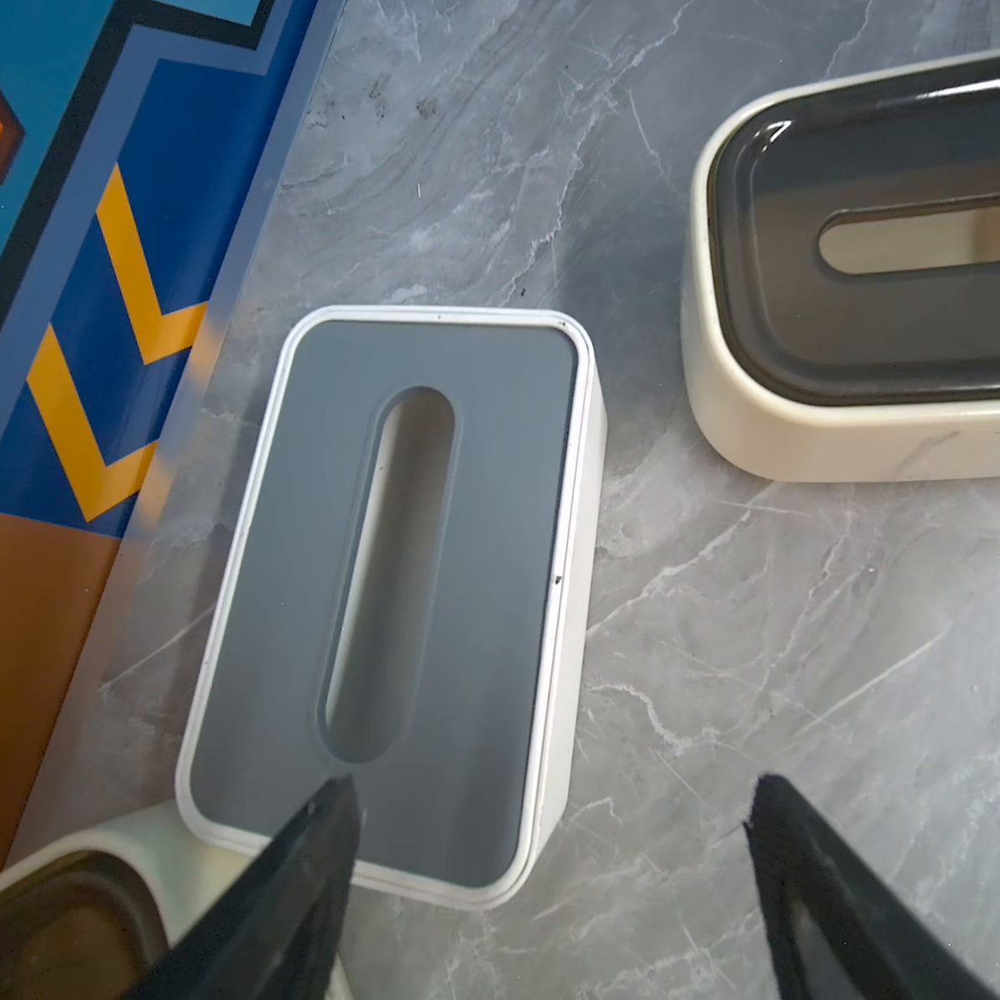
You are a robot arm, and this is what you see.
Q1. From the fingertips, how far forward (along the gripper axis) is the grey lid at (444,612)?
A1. The grey lid at (444,612): 3.4 in.

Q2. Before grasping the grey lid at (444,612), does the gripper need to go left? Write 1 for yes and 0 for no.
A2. 1

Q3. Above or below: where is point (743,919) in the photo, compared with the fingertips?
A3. Point (743,919) appears below the fingertips in the photo.

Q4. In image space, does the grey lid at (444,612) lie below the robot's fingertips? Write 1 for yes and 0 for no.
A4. 0.

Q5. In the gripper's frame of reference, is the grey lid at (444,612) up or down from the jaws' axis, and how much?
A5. Shift 1.2 in down.

